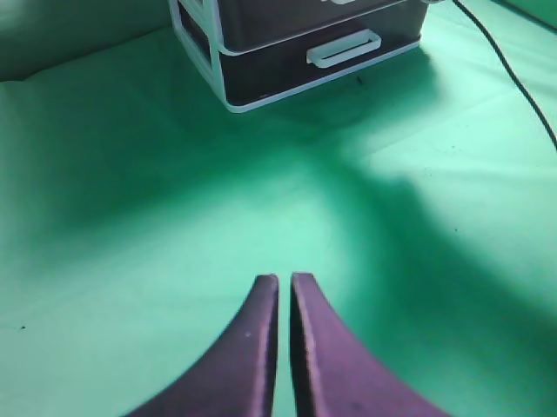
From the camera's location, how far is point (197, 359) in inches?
15.92

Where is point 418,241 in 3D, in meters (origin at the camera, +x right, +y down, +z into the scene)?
(0.157, 0.052, 0.482)

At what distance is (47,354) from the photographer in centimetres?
40.5

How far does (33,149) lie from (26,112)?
75mm

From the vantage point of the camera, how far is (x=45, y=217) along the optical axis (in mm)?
495

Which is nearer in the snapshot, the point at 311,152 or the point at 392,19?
the point at 311,152

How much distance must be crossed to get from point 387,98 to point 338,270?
0.962 feet

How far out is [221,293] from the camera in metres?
0.444

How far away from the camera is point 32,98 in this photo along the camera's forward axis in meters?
0.612

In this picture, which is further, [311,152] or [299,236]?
[311,152]

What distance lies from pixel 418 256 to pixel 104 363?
33.4cm

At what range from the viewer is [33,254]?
1.530 ft

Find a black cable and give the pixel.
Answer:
(513,78)

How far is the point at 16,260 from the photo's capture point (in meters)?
0.462

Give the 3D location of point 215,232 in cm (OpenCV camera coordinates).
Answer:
(-7.2, 4.3, 48.7)

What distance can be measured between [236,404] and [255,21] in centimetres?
50.1

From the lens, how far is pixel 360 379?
0.071m

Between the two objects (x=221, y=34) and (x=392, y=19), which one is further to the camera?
(x=392, y=19)
